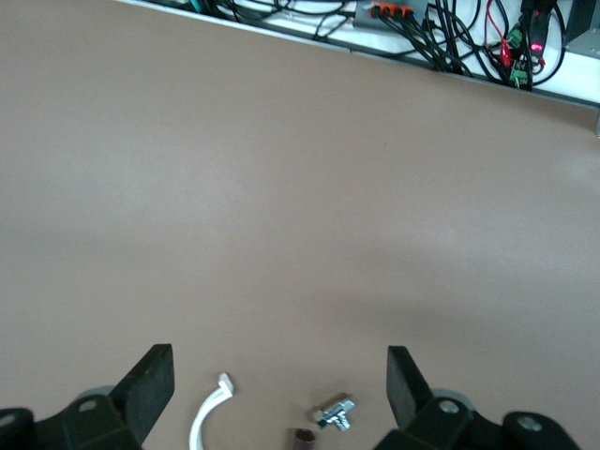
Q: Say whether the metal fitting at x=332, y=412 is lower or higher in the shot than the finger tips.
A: The metal fitting at x=332, y=412 is lower in the shot.
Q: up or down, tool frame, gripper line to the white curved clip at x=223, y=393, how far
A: From the hand camera's perspective, the white curved clip at x=223, y=393 is offset from the gripper centerline by 19.8 centimeters down.
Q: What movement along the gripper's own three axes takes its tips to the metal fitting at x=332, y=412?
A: The three-part move needed to put the fingertips on the metal fitting at x=332, y=412 is 5.1 centimeters to the right, 22.7 centimeters down and 32.7 centimeters forward.
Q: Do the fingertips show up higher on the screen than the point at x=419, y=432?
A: Yes.
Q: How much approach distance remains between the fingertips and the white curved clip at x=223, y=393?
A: Along where the gripper points, the separation between its tips and the white curved clip at x=223, y=393 is 32.7 centimeters.
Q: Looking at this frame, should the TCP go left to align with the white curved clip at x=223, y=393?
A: Yes
